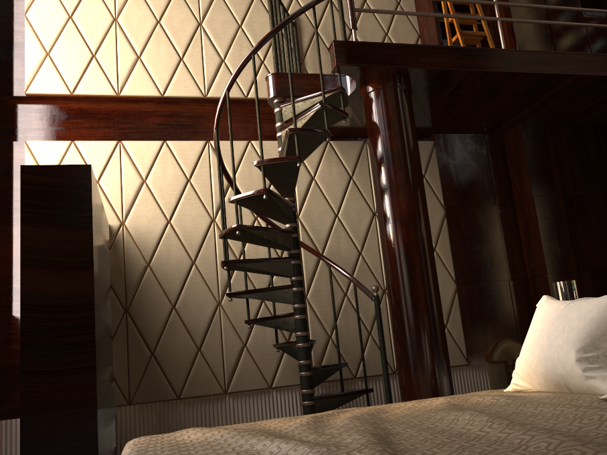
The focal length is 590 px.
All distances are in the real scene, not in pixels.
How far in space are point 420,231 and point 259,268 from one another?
983 millimetres

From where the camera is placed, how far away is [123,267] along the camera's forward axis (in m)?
3.95

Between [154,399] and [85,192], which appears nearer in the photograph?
[85,192]

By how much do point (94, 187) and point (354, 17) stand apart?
185cm

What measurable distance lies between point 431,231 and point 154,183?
6.86 ft

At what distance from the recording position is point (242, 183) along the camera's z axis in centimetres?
427

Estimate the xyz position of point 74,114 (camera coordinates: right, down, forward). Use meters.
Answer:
(-1.60, -0.79, 4.20)

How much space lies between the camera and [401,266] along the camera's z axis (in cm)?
344

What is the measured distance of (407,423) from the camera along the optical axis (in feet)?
4.64

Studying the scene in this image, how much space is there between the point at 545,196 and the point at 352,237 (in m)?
1.57

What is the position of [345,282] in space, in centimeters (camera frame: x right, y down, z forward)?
(31, 40, 429)

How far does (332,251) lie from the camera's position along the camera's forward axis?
170 inches

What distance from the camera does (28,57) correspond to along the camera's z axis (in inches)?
162

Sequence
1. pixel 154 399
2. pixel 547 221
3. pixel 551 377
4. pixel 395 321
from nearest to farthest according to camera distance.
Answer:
pixel 551 377, pixel 395 321, pixel 154 399, pixel 547 221

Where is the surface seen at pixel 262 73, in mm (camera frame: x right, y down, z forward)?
(-308, -1162, 4506)

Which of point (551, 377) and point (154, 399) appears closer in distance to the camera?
point (551, 377)

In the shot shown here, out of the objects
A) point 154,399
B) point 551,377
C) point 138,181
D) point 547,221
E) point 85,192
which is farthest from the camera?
point 547,221

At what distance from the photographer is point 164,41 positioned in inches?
172

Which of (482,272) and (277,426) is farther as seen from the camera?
(482,272)

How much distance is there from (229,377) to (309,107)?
1837 mm

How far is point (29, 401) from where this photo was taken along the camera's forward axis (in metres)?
2.54

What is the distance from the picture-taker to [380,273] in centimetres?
437

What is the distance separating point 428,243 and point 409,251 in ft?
0.46
